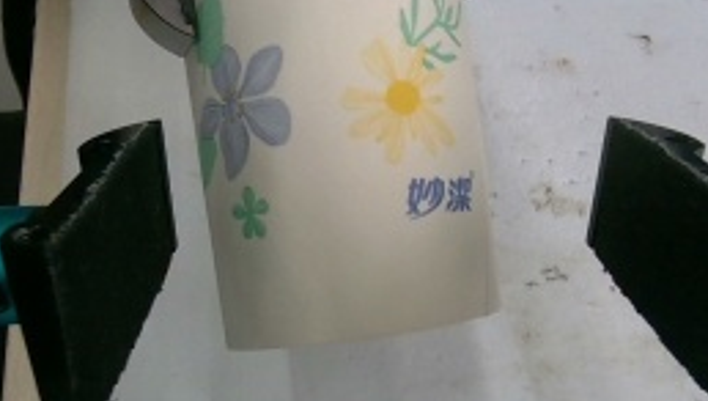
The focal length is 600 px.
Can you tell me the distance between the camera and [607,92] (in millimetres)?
262

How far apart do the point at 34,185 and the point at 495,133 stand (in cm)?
17.1

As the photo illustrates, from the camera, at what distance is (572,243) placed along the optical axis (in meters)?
0.216

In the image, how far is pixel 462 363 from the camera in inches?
7.33

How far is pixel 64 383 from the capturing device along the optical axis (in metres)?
0.068

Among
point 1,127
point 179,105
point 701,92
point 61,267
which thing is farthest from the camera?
point 1,127

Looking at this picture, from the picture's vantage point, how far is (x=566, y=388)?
0.187 m

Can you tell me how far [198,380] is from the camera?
0.564ft

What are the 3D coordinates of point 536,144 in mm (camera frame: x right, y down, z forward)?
(72, -22, 239)

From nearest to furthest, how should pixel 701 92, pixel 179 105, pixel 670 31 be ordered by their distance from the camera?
1. pixel 179 105
2. pixel 701 92
3. pixel 670 31

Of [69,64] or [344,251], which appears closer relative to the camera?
[344,251]

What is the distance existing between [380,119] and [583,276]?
0.147 meters

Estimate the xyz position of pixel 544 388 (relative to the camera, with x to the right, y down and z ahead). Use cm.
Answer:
(5.8, 5.8, 18.6)

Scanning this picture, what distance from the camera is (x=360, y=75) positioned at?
3.70 inches

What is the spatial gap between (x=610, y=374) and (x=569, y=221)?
0.056 m

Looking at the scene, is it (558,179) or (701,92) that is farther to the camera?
(701,92)

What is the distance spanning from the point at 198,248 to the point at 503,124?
12.9 cm

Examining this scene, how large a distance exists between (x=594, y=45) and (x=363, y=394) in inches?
7.70

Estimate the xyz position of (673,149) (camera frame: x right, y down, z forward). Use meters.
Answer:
(0.047, -0.008, 0.090)

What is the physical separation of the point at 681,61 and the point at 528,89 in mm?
84

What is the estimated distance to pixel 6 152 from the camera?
319 millimetres

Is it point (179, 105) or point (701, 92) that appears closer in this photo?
point (179, 105)

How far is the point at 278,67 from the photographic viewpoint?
8.9cm
